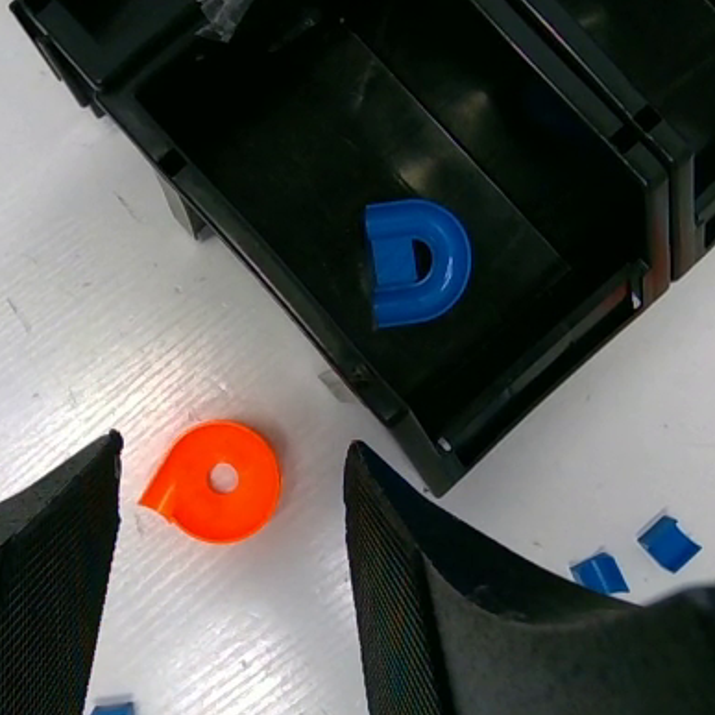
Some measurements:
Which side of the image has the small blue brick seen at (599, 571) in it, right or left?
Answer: Right.
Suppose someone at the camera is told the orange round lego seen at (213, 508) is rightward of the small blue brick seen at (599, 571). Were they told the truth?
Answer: No.
